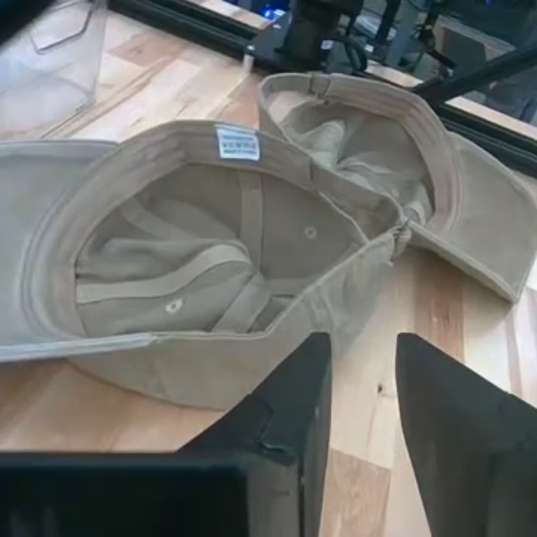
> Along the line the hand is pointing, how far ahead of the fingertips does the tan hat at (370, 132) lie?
Something like 40.2 centimetres.
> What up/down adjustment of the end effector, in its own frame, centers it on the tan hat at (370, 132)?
Nudge it 2.4 centimetres up.
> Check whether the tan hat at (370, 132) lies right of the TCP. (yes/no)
yes
